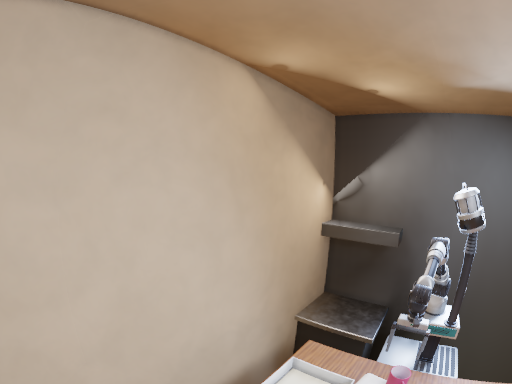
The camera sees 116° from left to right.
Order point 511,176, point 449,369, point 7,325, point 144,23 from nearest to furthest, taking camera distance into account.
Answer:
point 7,325 → point 144,23 → point 449,369 → point 511,176

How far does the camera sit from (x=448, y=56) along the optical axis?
706 millimetres

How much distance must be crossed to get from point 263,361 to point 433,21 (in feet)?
6.431

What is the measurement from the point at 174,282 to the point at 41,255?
19.79 inches

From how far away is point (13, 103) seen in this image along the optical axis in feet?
1.363

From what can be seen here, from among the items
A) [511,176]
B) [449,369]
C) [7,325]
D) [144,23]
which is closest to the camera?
[7,325]

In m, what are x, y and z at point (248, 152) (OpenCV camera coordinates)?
(-0.035, -0.184, 1.163)

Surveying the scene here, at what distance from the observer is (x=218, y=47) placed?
0.919 meters

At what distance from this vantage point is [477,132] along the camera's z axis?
4.119 feet

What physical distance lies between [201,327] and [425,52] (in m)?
1.503

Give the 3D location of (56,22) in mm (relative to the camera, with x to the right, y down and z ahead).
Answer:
(-587, -498, 453)

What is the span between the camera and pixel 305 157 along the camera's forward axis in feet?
5.220

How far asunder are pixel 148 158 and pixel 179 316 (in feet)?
2.066

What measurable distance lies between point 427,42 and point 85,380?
1737 millimetres

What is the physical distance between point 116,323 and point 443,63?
163.3cm

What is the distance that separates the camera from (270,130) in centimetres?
128.3

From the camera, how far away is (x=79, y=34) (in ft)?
1.714

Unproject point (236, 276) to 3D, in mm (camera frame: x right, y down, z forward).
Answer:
(-93, 404, 1158)

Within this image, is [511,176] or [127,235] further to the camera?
[511,176]

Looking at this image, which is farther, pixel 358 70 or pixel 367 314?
pixel 367 314

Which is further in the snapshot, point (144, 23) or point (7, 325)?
point (144, 23)

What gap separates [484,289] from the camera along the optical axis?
120.4 cm

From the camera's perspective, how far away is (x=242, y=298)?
1203mm
